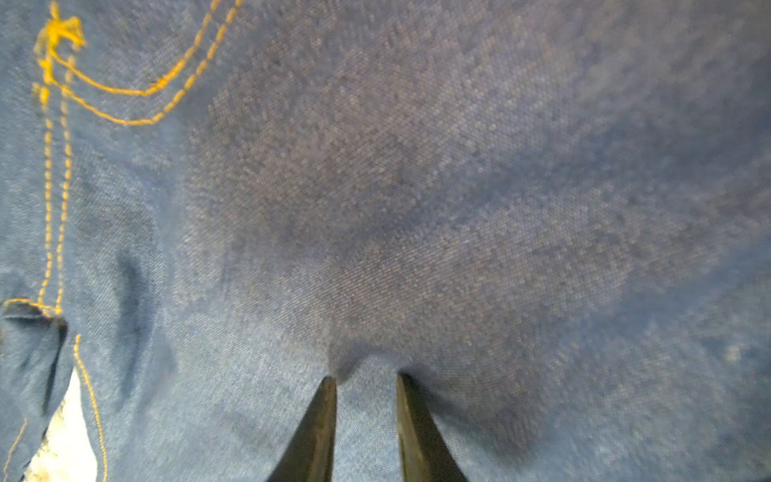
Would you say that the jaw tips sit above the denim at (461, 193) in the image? No.
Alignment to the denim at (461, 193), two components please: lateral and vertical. Move 2.7 centimetres right and 6.4 centimetres up to align with the denim at (461, 193).
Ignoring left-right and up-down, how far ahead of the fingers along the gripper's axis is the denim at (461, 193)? 1.0 centimetres more.
